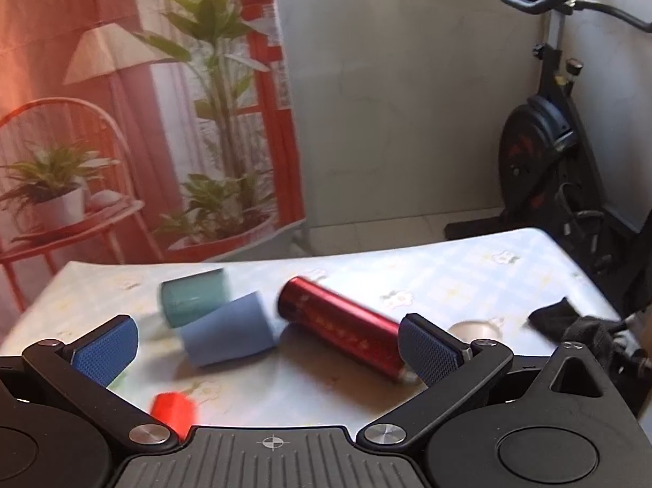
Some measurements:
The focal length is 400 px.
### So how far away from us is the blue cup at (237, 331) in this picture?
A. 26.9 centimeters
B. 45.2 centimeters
B

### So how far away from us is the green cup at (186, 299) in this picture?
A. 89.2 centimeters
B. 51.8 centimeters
B

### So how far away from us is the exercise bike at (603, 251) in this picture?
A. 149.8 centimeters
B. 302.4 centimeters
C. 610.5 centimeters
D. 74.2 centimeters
D

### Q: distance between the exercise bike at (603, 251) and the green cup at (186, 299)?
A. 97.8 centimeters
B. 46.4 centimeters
A

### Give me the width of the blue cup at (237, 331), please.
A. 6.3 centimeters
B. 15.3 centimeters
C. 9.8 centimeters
A

